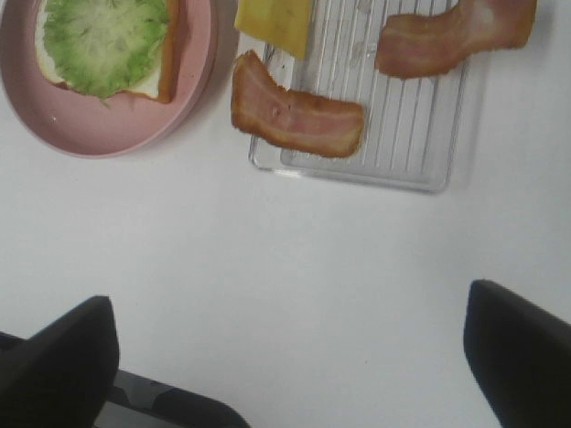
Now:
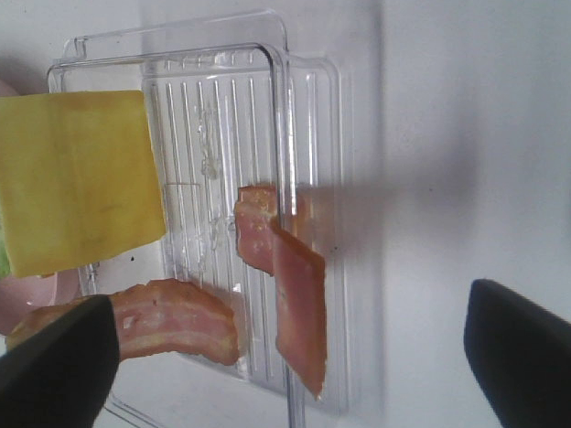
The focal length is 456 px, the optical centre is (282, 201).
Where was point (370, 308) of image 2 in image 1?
[477, 99]
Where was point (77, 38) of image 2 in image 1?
out of view
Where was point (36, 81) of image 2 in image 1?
out of view
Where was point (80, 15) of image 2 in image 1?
out of view
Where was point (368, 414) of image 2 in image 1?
[462, 180]
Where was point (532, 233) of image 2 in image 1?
out of view
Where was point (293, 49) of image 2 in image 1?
out of view
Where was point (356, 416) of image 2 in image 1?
[451, 184]
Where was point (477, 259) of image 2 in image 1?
[557, 56]
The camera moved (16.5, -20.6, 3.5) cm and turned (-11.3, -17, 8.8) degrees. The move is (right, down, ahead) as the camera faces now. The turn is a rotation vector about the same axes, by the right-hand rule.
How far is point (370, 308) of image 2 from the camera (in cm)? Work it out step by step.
In image 1: (477, 99)
Lens distortion: small
With the camera's turn undone = (477, 99) rotated by (11.3, 17, -8.8) degrees = (660, -85)
Parallax in y = -85 - 308 = -393 px
Pixels from centre = -85 - 201 = -286 px
Depth = (focal length * move down - pixels from centre * move ahead) / parallax = (456 * (-20.6) - (-286) * 3.5) / (-393) = (-9393.6 - (-1001)) / (-393) = -8392.6 / (-393) = 21.4 cm
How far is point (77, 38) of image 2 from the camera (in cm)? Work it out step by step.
In image 1: out of view, so can't triangulate
Depth: about 28.3 cm
